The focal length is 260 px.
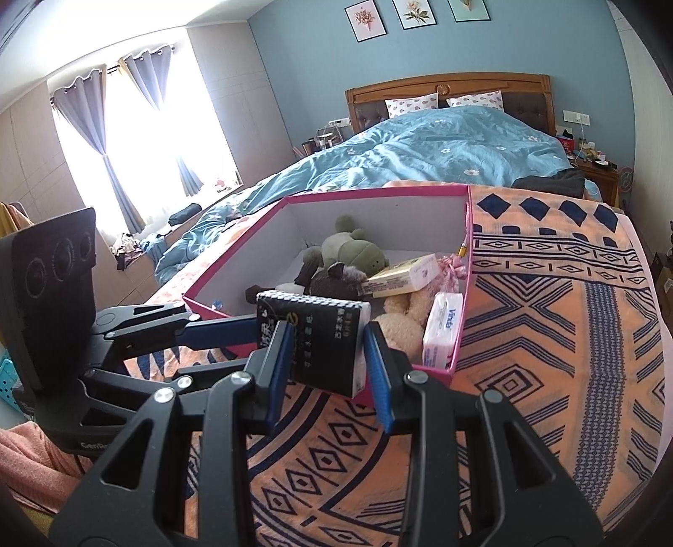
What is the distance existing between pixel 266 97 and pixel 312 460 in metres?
3.028

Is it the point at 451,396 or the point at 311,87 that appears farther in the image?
the point at 311,87

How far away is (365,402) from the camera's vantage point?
21.0 centimetres

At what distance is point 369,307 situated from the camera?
119 millimetres

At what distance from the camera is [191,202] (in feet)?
7.327

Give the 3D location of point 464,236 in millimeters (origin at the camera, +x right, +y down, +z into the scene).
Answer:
(182, -36, 306)

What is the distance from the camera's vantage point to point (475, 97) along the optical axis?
1.292 meters

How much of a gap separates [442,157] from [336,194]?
2.957 ft

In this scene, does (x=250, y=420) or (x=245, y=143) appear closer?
(x=250, y=420)

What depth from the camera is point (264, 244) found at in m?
0.388

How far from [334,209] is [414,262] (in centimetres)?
18.0

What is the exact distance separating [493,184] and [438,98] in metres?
1.242

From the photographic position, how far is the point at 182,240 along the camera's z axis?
1017 millimetres

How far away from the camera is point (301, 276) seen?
0.996 ft

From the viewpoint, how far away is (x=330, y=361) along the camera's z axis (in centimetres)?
11.8

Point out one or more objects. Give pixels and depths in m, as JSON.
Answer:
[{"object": "open pink box", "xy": [378, 192], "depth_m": 0.331}, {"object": "blue duvet", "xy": [420, 152], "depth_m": 1.106}, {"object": "black tissue pack", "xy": [311, 319], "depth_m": 0.121}, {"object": "white tissue pack", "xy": [442, 328], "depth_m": 0.175}]

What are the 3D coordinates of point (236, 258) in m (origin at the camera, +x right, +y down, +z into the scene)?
(-0.124, -0.007, 0.342)

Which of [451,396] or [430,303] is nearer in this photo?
[451,396]
